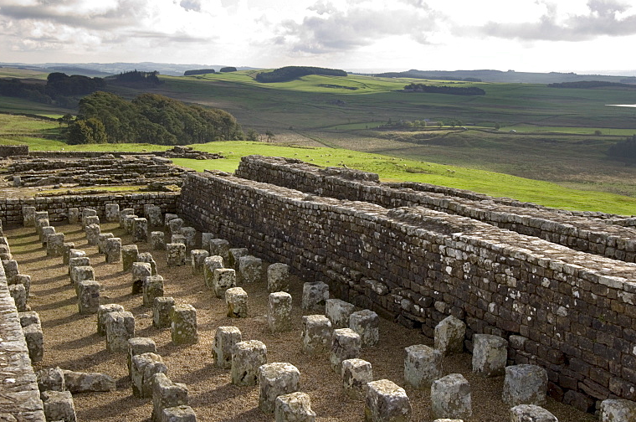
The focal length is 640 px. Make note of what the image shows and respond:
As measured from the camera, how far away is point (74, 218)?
2248 centimetres

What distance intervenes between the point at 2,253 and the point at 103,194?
28.2ft

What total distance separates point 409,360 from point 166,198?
659 inches

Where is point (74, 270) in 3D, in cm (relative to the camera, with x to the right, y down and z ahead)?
(-537, 132, 1432)

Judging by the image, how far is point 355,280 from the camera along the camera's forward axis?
1322 centimetres

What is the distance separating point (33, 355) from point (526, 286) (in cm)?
761

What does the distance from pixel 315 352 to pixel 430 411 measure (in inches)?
101

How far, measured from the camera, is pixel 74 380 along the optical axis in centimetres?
911

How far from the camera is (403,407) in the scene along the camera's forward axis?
25.8 ft

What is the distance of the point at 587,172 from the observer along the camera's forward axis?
72431 mm

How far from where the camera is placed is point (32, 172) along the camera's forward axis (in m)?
33.5

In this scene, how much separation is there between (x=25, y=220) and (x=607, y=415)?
19.7 metres

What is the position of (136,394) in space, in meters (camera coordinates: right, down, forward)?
(-2.51, 2.54, 8.97)

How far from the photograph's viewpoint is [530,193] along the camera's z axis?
31360 millimetres

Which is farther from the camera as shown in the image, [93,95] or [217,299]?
[93,95]

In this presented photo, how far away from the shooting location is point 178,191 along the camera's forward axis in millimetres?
25969

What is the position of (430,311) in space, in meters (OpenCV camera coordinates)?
(1.95, 1.75, 11.15)

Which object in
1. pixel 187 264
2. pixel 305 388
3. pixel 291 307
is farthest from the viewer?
pixel 187 264

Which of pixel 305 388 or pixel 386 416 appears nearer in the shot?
pixel 386 416

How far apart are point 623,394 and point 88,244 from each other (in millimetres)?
15568

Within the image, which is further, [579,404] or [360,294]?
[360,294]

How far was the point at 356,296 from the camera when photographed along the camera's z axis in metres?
13.2

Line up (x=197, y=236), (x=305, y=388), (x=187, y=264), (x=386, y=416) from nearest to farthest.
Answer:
(x=386, y=416) → (x=305, y=388) → (x=187, y=264) → (x=197, y=236)
